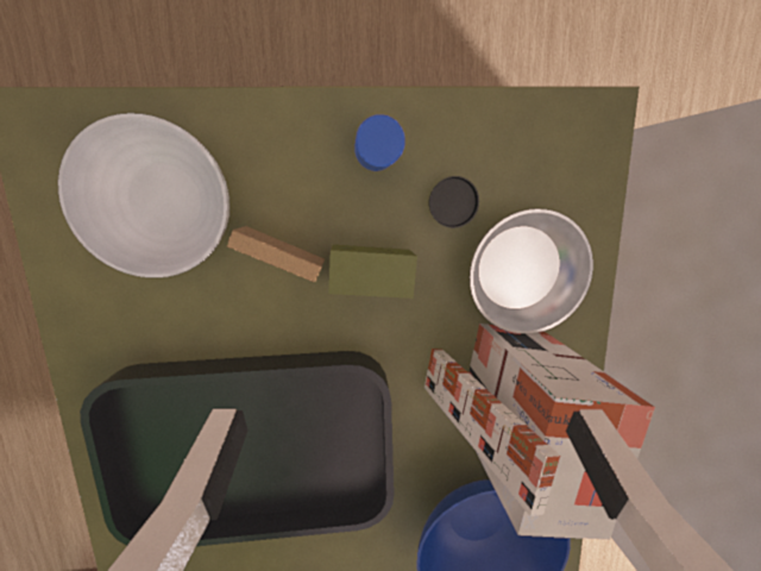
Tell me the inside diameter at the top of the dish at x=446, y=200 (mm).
about 48 millimeters
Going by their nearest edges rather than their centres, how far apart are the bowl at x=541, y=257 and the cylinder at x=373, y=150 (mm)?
about 110 millimeters
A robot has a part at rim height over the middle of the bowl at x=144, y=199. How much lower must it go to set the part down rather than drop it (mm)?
about 37 millimeters
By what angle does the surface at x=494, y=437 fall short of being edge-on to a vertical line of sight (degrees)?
about 13°
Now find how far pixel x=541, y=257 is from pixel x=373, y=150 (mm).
about 212 millimeters
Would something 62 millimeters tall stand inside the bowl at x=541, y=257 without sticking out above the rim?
nope
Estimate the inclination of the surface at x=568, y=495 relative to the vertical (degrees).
about 90°
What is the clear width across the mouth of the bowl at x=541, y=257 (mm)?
about 119 millimeters
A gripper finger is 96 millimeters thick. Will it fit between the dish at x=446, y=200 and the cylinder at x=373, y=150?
nope
